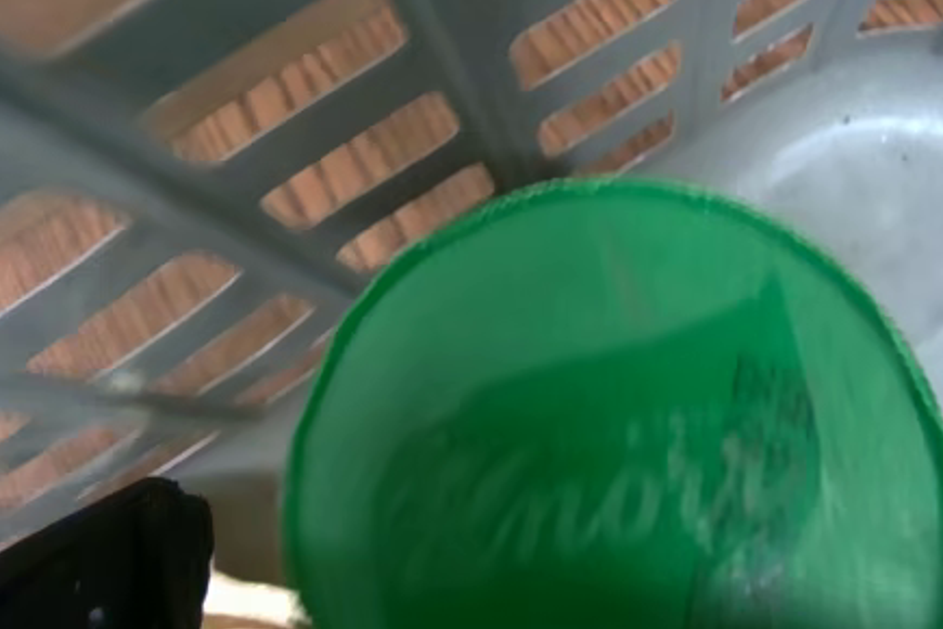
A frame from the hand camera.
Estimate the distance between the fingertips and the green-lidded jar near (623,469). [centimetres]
3.3cm

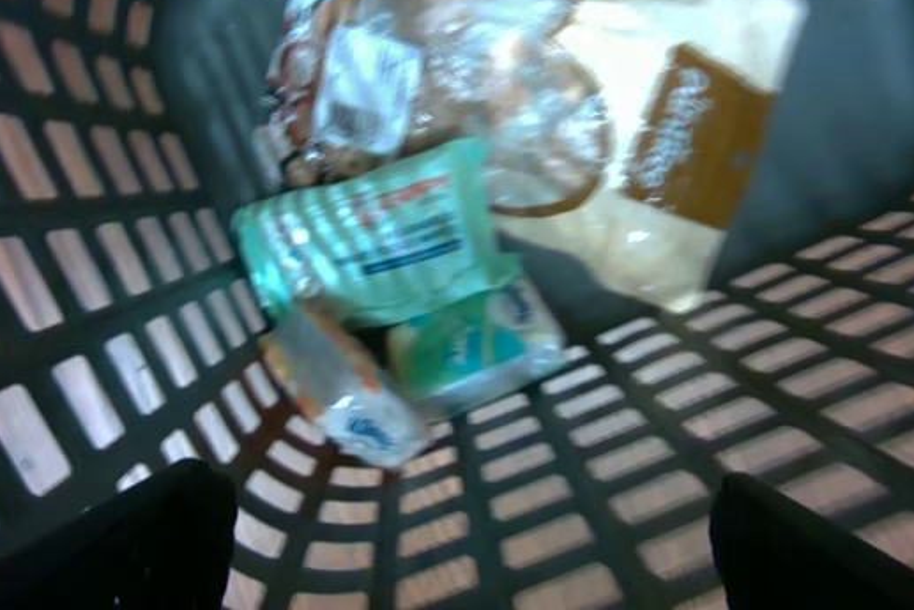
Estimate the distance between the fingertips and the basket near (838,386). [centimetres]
15.5cm

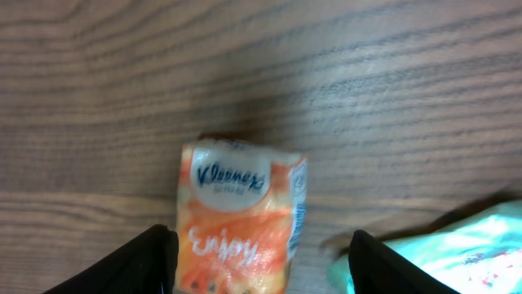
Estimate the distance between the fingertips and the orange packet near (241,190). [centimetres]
2.7cm

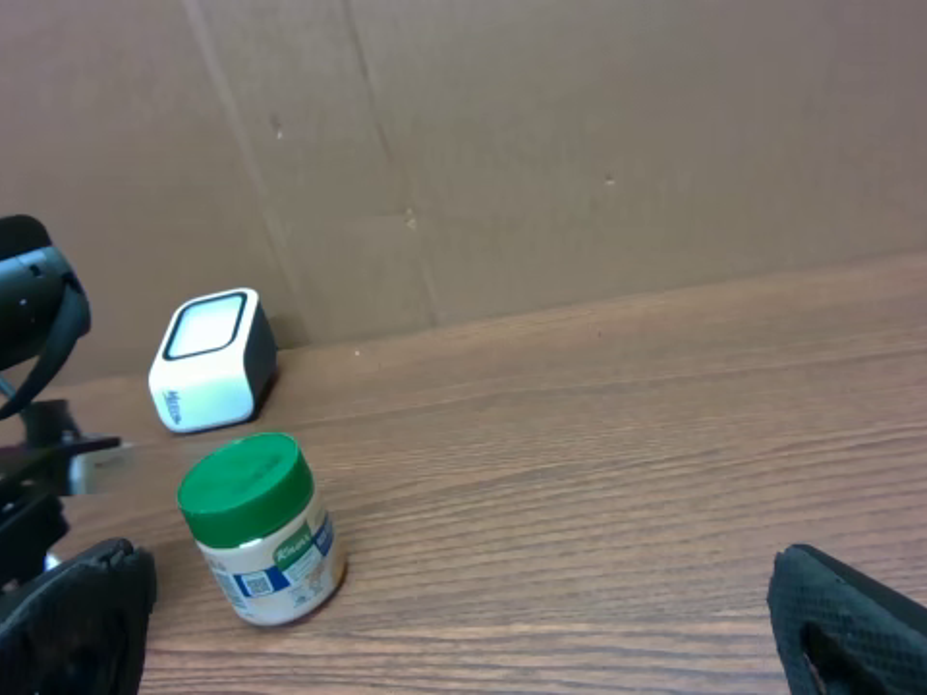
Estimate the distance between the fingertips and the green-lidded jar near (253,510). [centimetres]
23.8cm

